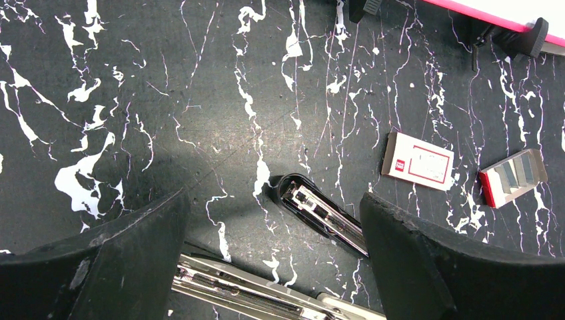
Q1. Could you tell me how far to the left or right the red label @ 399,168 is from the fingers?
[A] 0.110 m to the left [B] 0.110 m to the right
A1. [B]

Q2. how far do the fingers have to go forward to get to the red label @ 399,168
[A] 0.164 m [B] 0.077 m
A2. [B]

